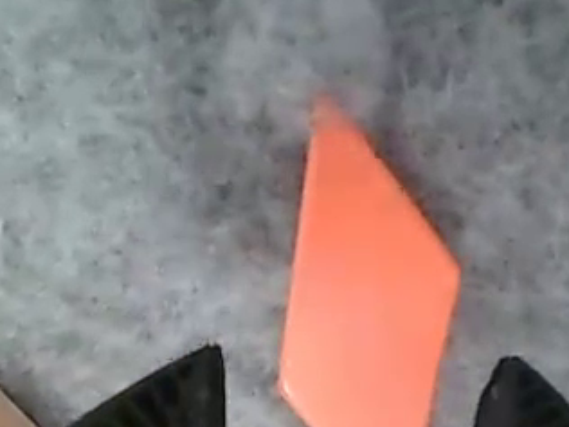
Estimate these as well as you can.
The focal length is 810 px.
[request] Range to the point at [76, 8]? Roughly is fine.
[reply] Approx. 0.12 m
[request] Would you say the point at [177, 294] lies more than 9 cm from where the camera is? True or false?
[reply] True
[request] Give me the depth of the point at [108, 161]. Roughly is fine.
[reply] Approx. 0.13 m
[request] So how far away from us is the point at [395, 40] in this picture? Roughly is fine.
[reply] Approx. 0.12 m
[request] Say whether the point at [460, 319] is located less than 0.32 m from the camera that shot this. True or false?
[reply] True
